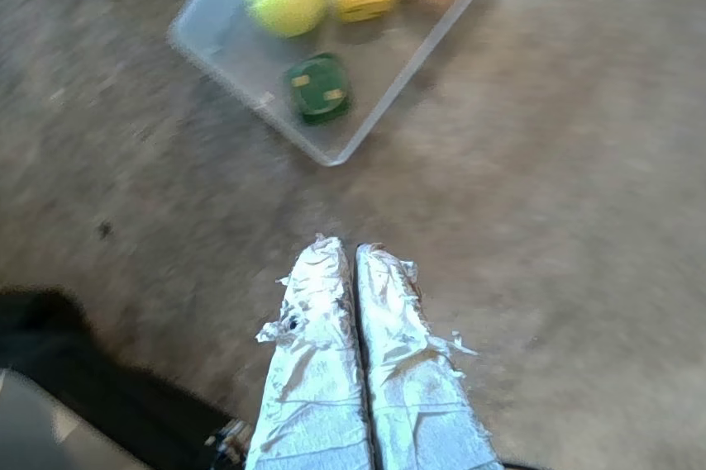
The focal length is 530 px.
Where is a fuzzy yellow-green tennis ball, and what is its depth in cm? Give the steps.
Position in the image: (281, 16)
Edges: (250, 14), (324, 14)
Span in the image = 324 - 250 = 74 px
Real span ≈ 6.4 cm
Distance = focal length * real span / span in the image = 530 * 6.4 / 74 = 45.8 cm
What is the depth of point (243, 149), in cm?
53.2
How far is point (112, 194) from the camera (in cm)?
55.6
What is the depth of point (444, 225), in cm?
52.9
